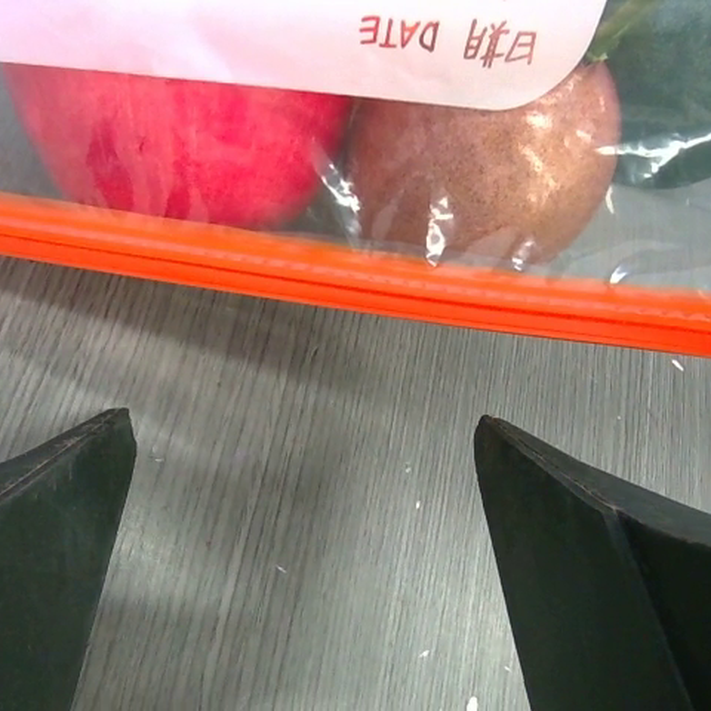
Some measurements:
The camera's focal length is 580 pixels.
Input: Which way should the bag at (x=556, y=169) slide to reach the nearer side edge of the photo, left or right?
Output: right
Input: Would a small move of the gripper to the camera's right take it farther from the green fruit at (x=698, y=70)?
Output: no
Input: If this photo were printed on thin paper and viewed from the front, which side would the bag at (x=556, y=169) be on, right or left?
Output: right
